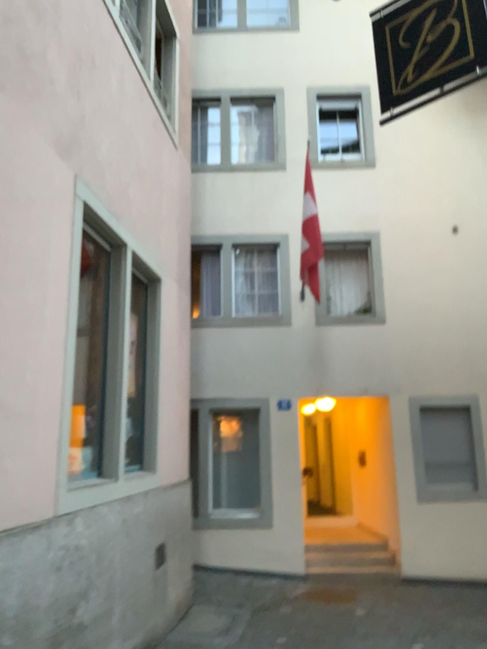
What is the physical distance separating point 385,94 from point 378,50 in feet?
0.94

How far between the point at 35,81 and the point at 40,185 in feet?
2.04

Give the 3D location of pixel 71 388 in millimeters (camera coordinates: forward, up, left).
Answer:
(4461, -572, 1394)

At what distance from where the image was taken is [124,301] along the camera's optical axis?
15.8 feet

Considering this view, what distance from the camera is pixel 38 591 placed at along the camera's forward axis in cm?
306

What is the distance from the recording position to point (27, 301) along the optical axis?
3.16 m

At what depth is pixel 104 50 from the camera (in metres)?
4.66

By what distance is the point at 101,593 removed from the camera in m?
3.97

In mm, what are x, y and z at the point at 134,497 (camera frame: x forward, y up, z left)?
(4777, -1563, 941)

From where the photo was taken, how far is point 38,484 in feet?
10.5

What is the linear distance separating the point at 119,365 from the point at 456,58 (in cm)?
345

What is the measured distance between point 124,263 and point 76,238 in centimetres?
108

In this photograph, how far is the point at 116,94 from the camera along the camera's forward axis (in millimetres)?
4988

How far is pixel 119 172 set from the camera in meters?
4.92

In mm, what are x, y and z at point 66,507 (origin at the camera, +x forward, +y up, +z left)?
(3527, -1219, 1135)

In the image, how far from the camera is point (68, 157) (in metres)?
3.81
